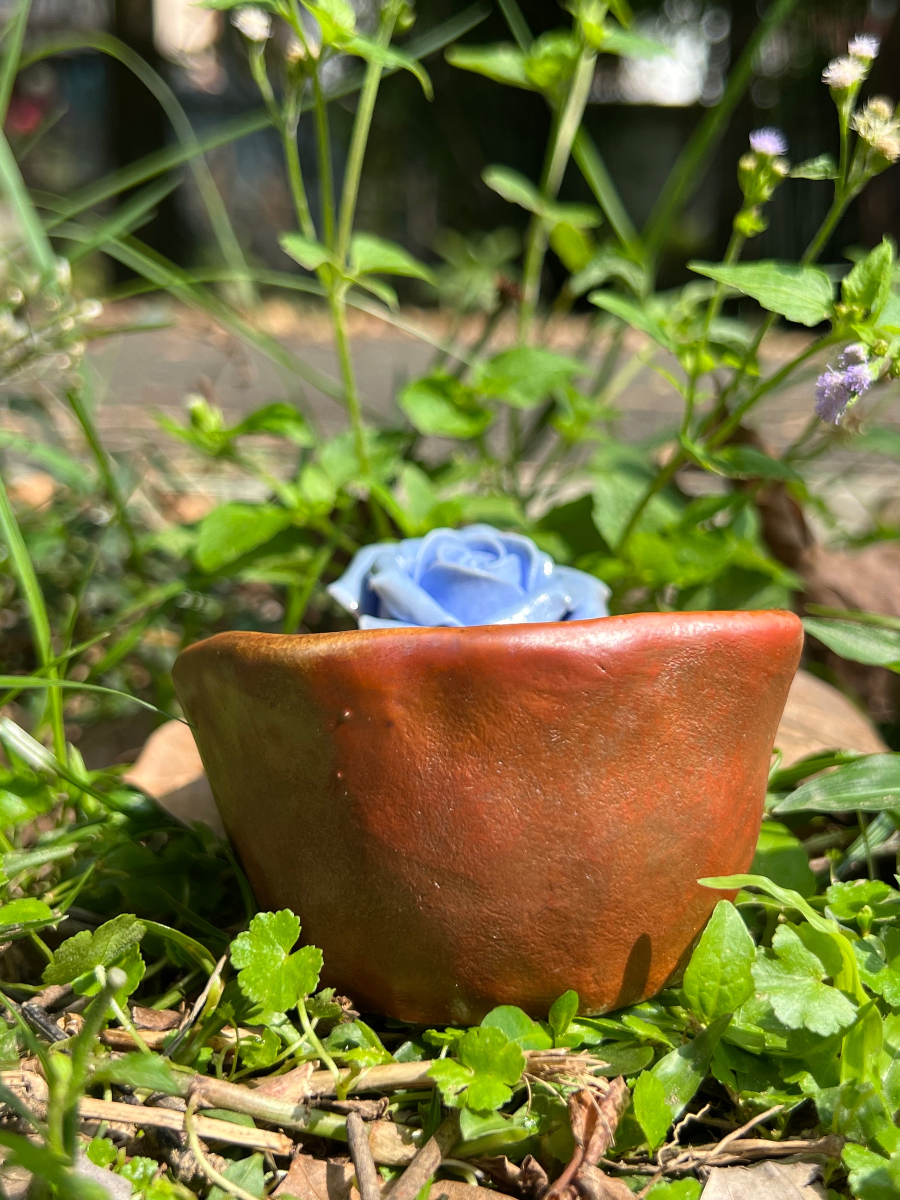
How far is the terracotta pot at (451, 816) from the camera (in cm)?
11.9
